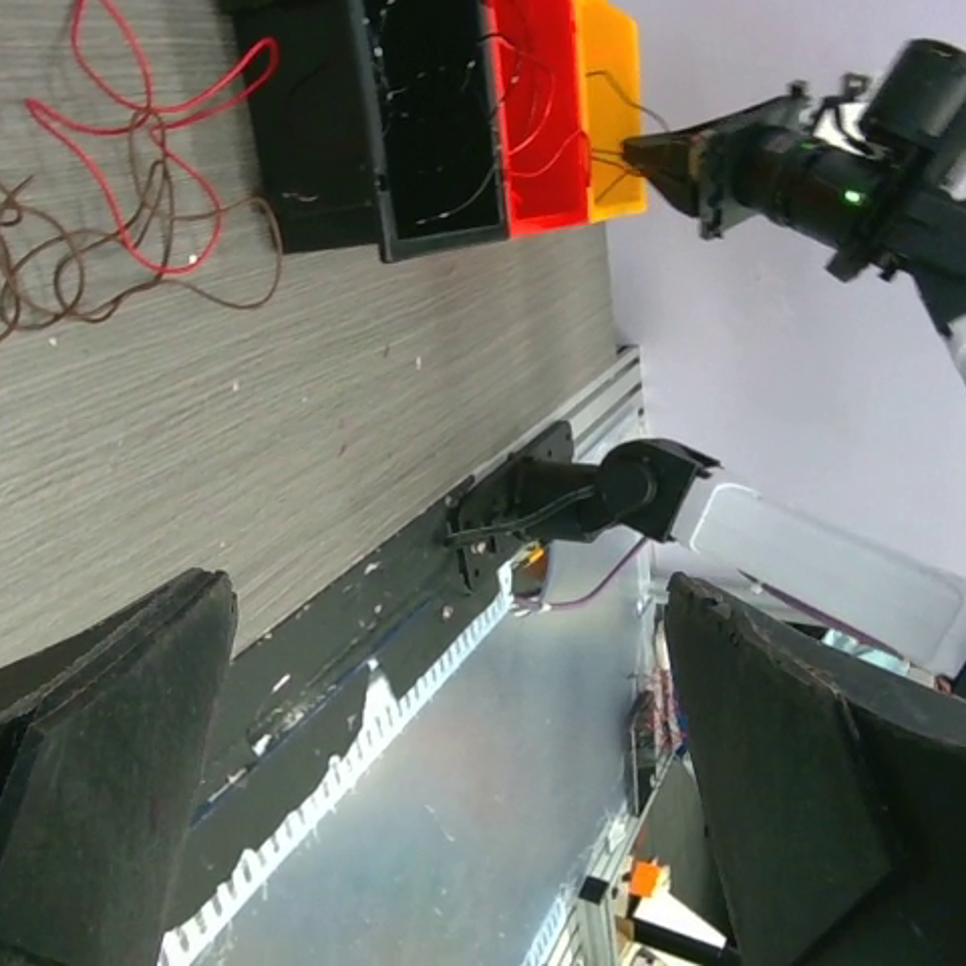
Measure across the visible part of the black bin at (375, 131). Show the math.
Real span ≈ 13.0 cm
Edge pixels: (255, 135), (496, 114)
Apparent span = √((496 - 255)² + (135 - 114)²) = 242 px
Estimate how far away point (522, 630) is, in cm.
67.1
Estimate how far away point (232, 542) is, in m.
0.393
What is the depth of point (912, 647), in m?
0.481
